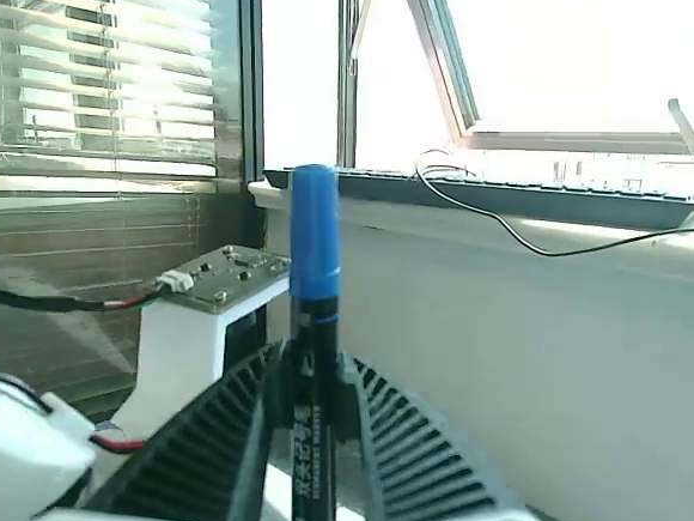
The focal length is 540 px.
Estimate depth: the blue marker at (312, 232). It's roughly 115 mm from the lens.
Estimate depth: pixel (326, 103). It's roughly 827 mm from the lens.
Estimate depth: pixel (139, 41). It's roughly 641 mm from the lens.
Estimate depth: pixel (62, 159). It's roughly 607 mm from the lens.
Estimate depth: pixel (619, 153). It's roughly 825 mm from the lens.
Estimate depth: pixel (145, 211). It's roughly 676 mm from the lens.
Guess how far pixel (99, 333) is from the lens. Maybe 667 mm.
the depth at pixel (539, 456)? I'd estimate 502 mm.
